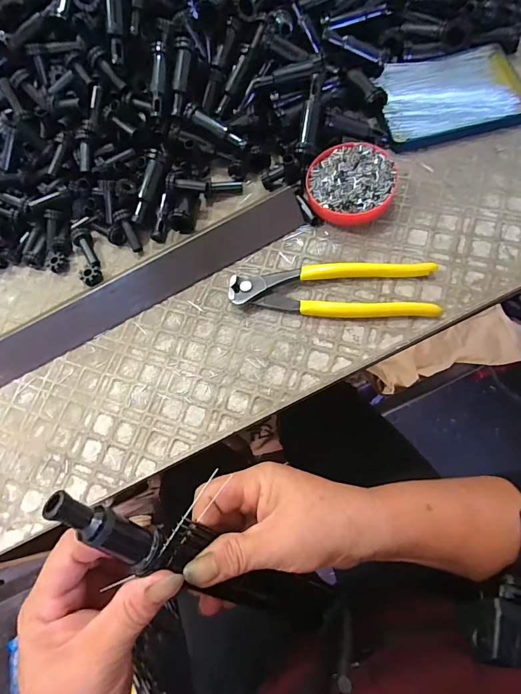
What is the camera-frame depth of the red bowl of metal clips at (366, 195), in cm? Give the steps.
Opposite edges: (305, 183), (396, 183)
Actual size across the view: about 8.1 cm
Size in pixels = 396 - 305 = 91 px
Focal length: about 390 px
Depth = focal length * actual size / size in pixels = 390 * 8.1 / 91 = 34.7 cm
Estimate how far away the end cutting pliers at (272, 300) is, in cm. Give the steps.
Opposite edges: (234, 305), (438, 305)
Actual size across the view: about 16.8 cm
Size in pixels = 438 - 234 = 204 px
Depth = focal length * actual size / size in pixels = 390 * 16.8 / 204 = 32.1 cm
